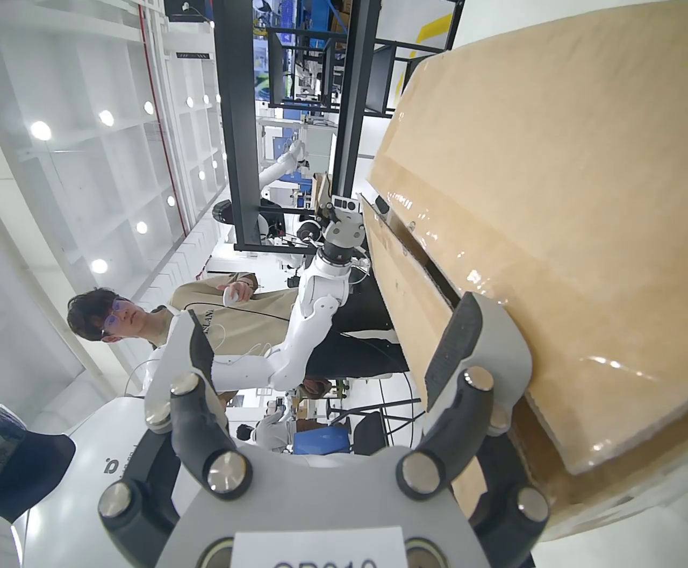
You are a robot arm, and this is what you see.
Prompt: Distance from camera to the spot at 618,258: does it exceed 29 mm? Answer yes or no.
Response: yes

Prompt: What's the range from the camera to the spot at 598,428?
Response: ~63 mm

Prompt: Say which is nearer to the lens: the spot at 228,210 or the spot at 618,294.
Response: the spot at 618,294

